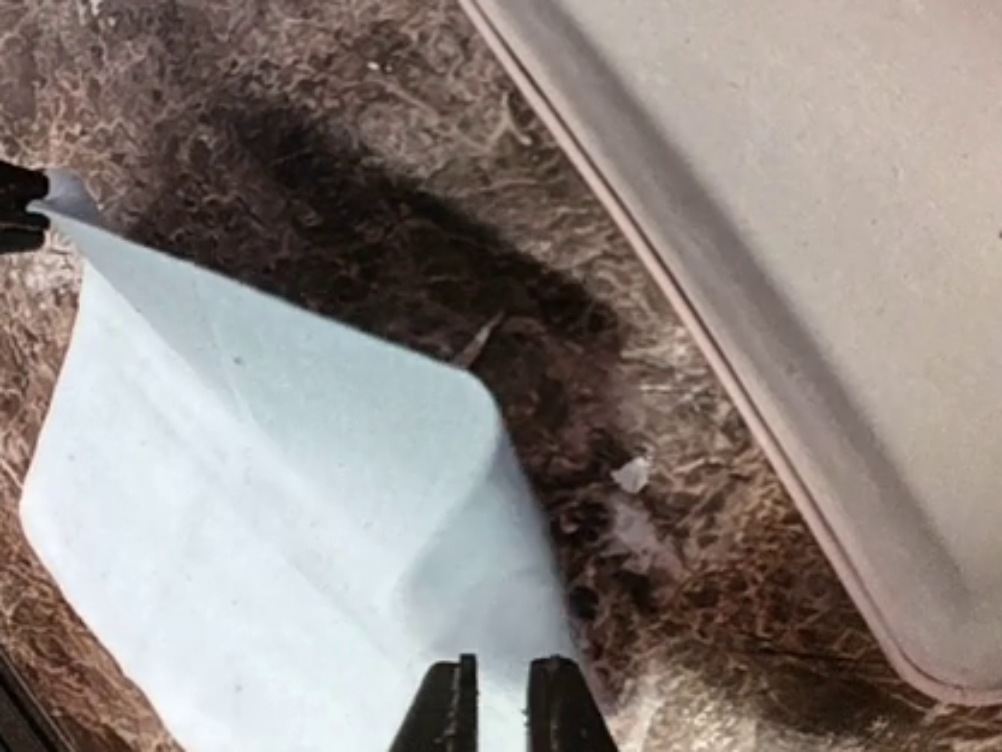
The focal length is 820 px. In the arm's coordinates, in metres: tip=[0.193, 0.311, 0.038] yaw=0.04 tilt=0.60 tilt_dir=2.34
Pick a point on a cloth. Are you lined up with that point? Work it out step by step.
Cloth: pixel (282, 491)
Spot straight below the gripper: (581, 609)
Gap right in the image ≈ -0.057 m
Gap up in the image ≈ 0.012 m
Image right, in the arm's axes = (cos(yaw), sin(yaw)) = (cos(0.04), sin(0.04)) = (0.999, 0.040)
Image up, in the arm's axes = (-sin(yaw), cos(yaw)) = (-0.040, 0.999)
Move = gap right * image right + gap up * image up = -0.057 * (0.999, 0.040) + 0.012 * (-0.040, 0.999) = (-0.057, 0.010) m
Target = tip + move = (0.193, 0.311) + (-0.057, 0.010) = (0.136, 0.321) m
Distance to move = sqrt((-0.057)^2 + 0.010^2) = 0.058 m
Lined up (within 0.02 m)? 0.058 >= 0.02, so no
